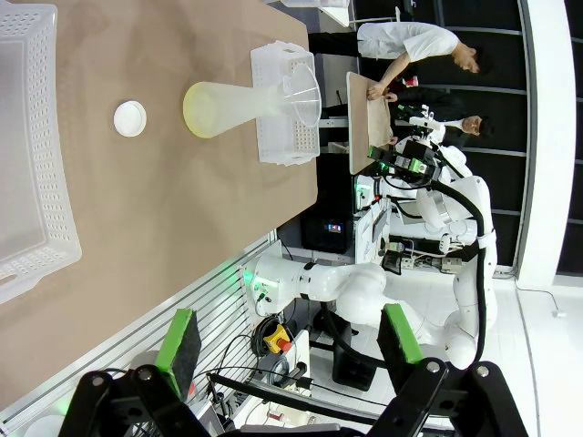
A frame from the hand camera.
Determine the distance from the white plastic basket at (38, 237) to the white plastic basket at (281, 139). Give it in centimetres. 63.5
